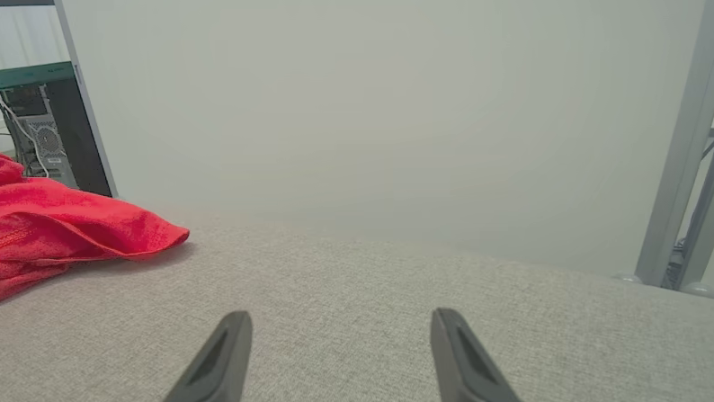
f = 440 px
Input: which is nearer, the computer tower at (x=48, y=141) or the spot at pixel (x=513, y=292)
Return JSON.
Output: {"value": "spot at pixel (x=513, y=292)"}
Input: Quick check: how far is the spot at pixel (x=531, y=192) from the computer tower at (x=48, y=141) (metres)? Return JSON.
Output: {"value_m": 1.479}
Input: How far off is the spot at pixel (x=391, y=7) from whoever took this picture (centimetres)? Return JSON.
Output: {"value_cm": 57.1}
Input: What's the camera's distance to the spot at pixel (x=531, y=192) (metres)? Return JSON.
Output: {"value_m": 0.556}
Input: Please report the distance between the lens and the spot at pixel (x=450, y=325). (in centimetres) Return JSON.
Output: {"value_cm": 9.5}
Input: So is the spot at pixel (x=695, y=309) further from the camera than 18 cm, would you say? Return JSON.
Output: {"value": true}
